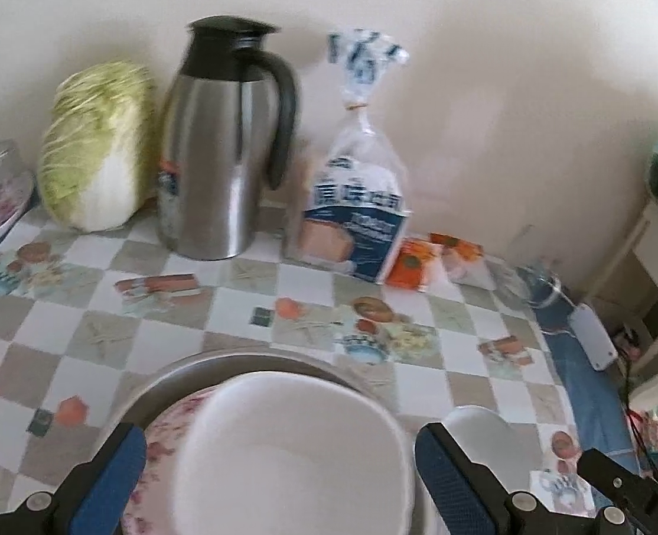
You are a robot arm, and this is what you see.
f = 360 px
<question>how far away is the large white bowl @ (x=292, y=483) from the camera in this shot
1. 16.8 centimeters
2. 8.1 centimeters</question>
<answer>1.</answer>
<question>camera to the point at (x=453, y=243) distance pls
1. 86.2 centimeters
2. 32.0 centimeters
3. 52.5 centimeters</question>
<answer>3.</answer>
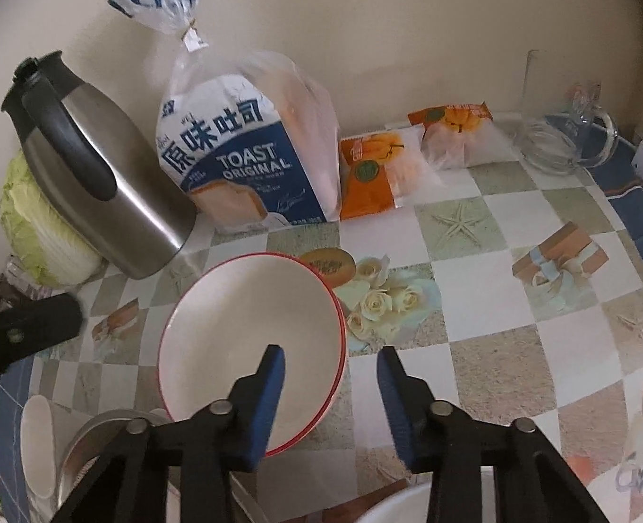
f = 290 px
<question>how far away is the point at (x=222, y=207) from the camera in this shot
1. 5.5 centimeters
2. 11.4 centimeters
3. 23.7 centimeters
4. 2.6 centimeters</question>
<answer>3.</answer>
<question>camera to the bread bag @ (x=247, y=165) distance pls
1. 39.1 centimeters
2. 19.4 centimeters</question>
<answer>2.</answer>
